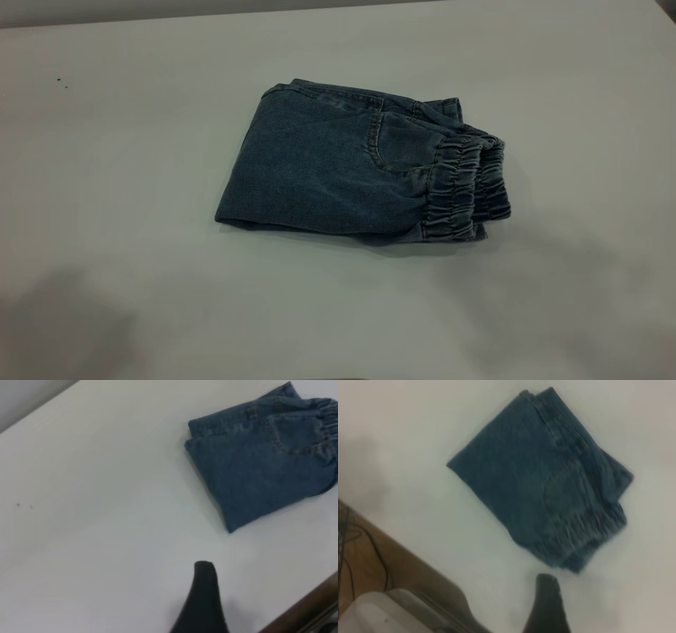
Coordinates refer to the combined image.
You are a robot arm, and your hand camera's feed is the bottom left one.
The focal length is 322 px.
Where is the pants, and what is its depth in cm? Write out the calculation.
Pixel: (258, 459)
Edges: (251, 401), (295, 502)
Apparent size = sqrt((295 - 251)**2 + (502 - 401)**2) = 110 px
Physical size ~ 18.4 cm
Distance = focal length * physical size / apparent size = 322 * 18.4 / 110 = 53.9 cm
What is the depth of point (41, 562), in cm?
53.2
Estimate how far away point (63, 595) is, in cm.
51.7
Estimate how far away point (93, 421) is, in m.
0.596
